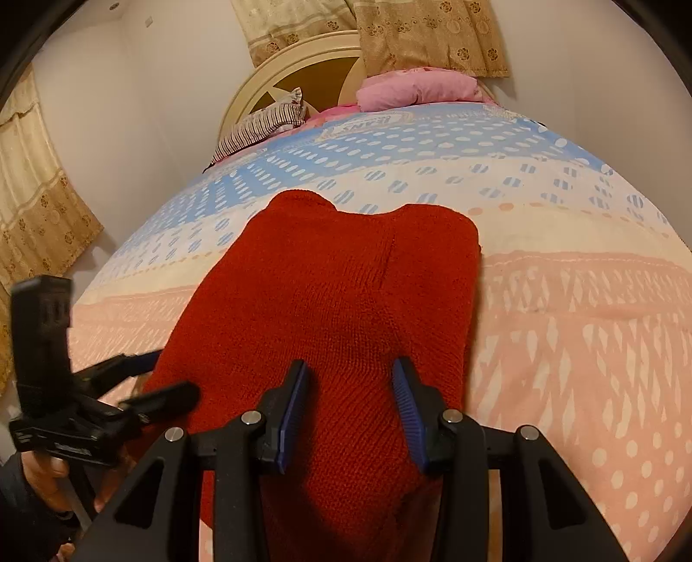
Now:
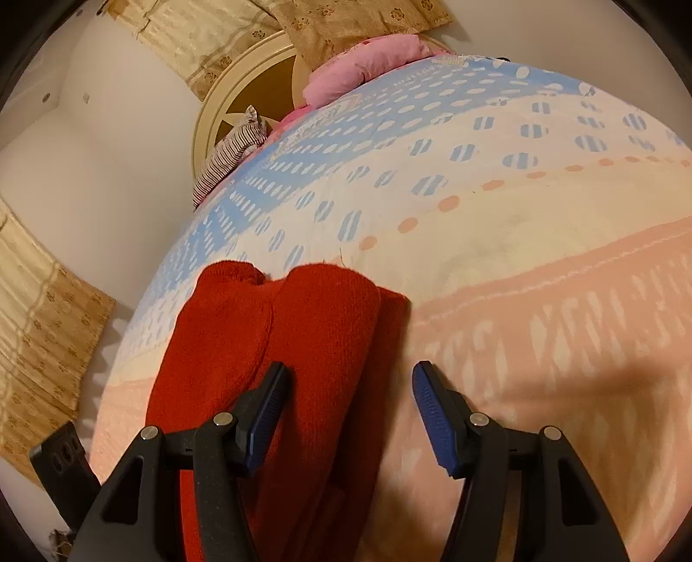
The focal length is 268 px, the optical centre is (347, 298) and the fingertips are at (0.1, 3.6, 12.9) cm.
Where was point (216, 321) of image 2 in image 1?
[311, 232]
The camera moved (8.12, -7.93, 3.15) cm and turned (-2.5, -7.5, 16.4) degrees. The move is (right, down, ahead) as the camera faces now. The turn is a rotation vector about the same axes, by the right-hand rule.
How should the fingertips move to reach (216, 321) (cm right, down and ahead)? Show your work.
In image 1: (311, 232)
Lens distortion: too large to triangulate
Depth ~ 17.8 cm
Right of the camera ~ -9.6 cm
Down from the camera ~ 1.7 cm
Offset = (right, down, depth) - fingertips = (-9.6, 1.7, 17.8) - (0.1, 3.6, 12.9) = (-9.7, -1.9, 4.9) cm
Between the fingers? no
